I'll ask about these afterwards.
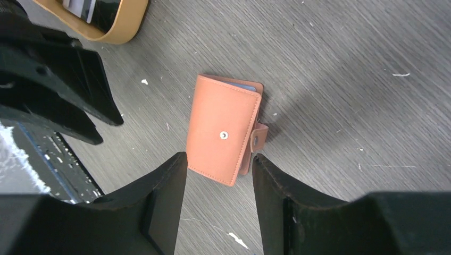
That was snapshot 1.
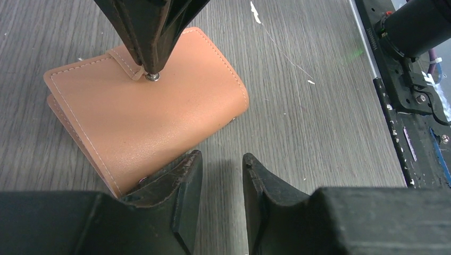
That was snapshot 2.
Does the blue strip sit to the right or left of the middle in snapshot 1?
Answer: Left.
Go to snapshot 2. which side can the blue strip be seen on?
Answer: Right.
